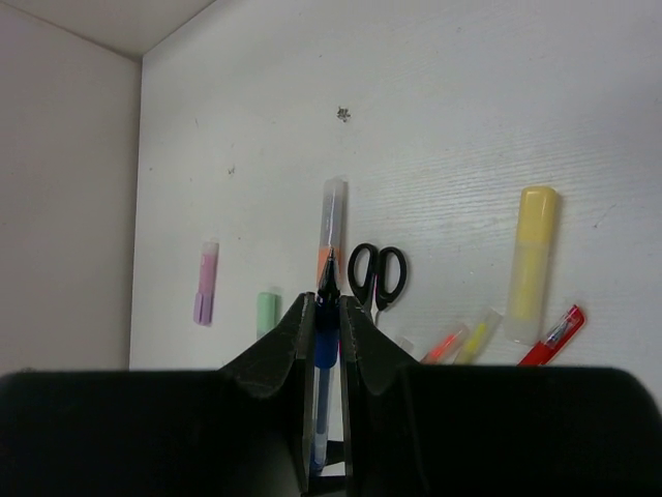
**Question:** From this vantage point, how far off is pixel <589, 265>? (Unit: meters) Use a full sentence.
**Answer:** From the viewpoint of this photo, pixel <589, 265> is 0.288 meters away.

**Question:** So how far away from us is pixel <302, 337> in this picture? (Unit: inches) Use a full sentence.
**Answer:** Pixel <302, 337> is at a depth of 4.0 inches.

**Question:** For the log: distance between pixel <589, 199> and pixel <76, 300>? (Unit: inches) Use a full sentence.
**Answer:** Between pixel <589, 199> and pixel <76, 300>, the distance is 28.8 inches.

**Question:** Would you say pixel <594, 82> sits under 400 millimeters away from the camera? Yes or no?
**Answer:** yes

